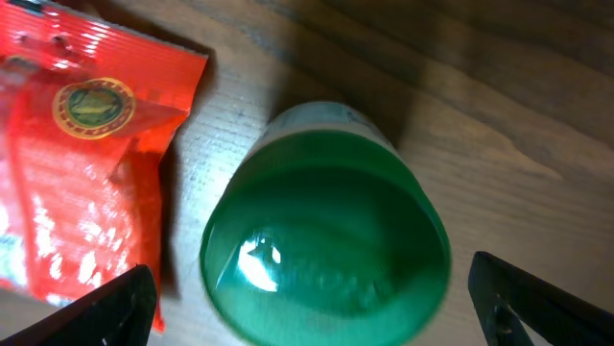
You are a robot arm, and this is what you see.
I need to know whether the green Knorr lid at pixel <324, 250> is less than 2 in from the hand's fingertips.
Yes
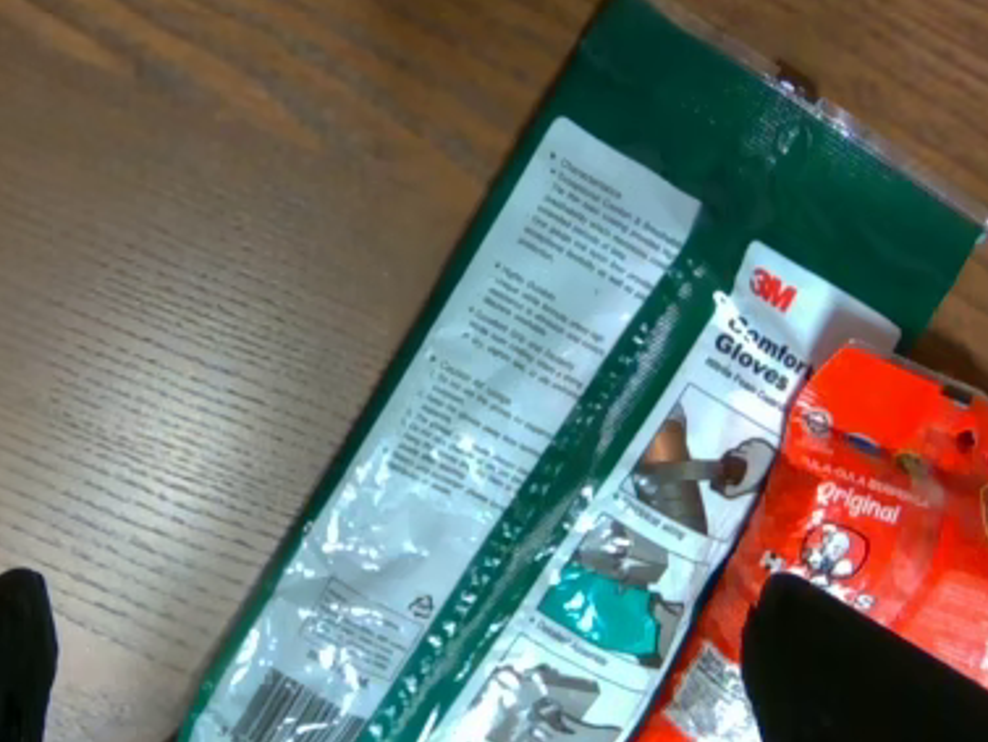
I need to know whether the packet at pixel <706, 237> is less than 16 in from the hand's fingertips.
Yes
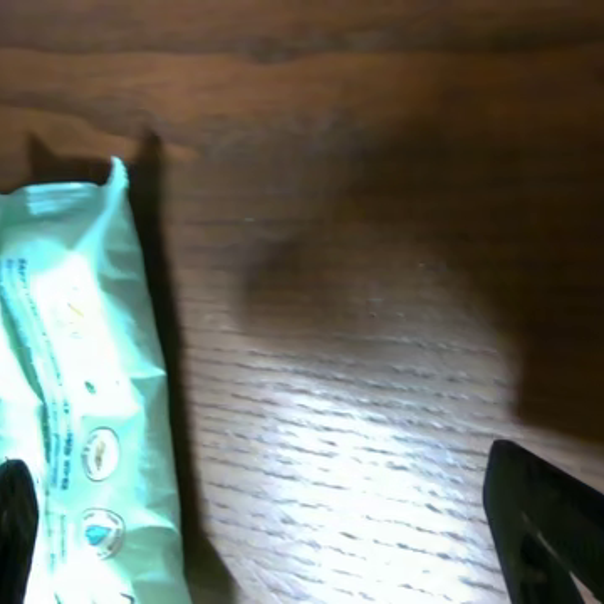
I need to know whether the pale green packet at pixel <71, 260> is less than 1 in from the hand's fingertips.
No
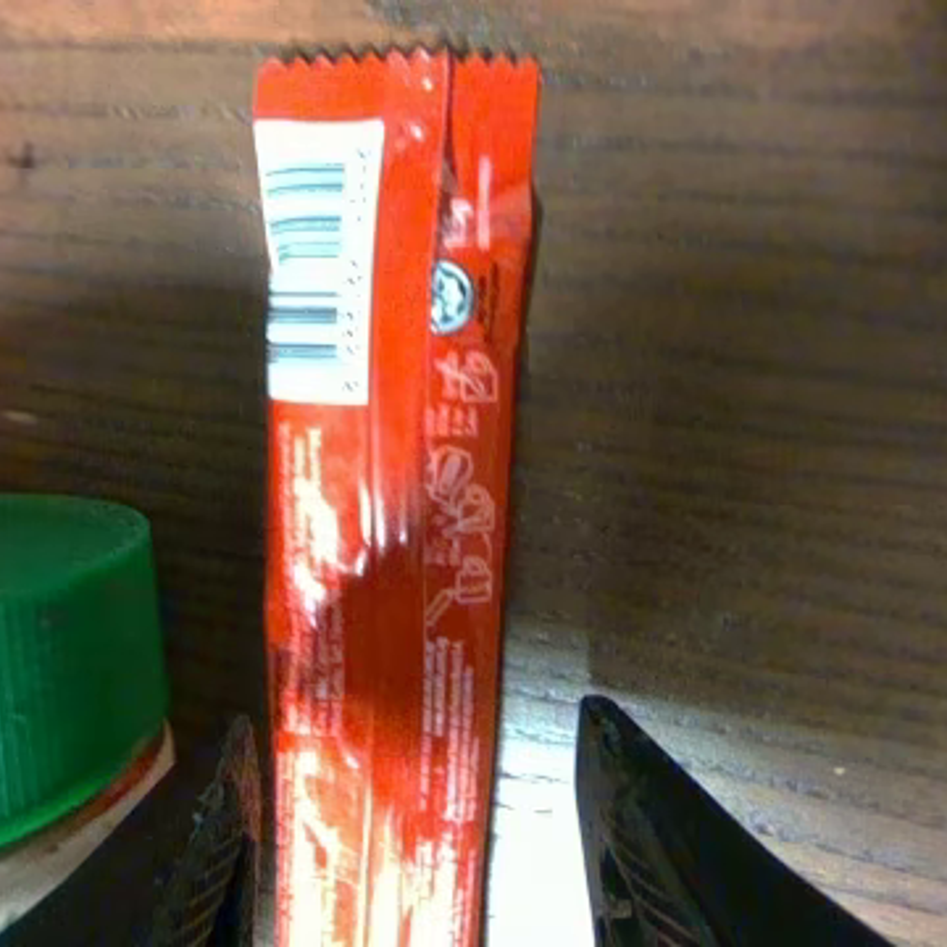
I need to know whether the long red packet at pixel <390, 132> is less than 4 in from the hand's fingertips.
Yes
